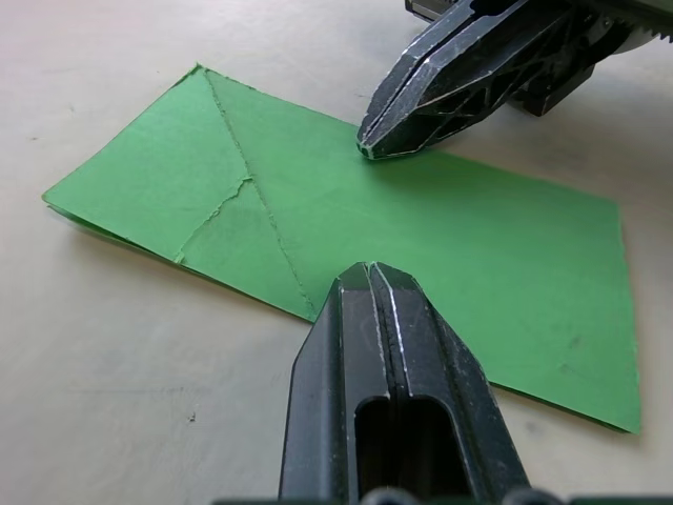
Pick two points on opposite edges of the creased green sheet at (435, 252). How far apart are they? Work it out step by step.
Real size ≈ 14.9 cm
Opposite edges: (112, 140), (633, 321)
Size in the image = √((633 - 112)² + (321 - 140)²) = 552 px
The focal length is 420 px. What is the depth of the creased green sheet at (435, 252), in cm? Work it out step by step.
Depth = focal length × real size / size in the image = 420 × 14.9 / 552 = 11.3 cm
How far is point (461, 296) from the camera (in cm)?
10.4
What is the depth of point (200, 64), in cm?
14.5
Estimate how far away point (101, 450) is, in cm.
7.9
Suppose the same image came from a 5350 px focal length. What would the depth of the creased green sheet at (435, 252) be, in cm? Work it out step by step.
Depth = focal length × real size / size in the image = 5350 × 14.9 / 552 = 144.4 cm
